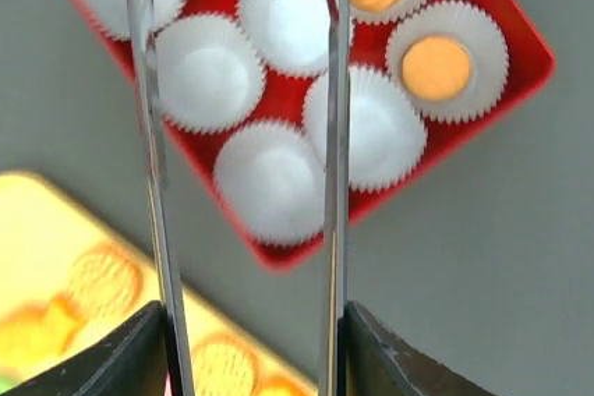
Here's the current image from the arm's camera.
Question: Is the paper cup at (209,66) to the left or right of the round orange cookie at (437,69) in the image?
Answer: Left

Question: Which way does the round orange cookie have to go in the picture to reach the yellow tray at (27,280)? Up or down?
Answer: Down

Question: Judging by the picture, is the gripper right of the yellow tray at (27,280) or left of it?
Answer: Right

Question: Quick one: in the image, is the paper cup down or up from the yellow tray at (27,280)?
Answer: Up

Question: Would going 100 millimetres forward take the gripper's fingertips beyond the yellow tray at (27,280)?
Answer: No

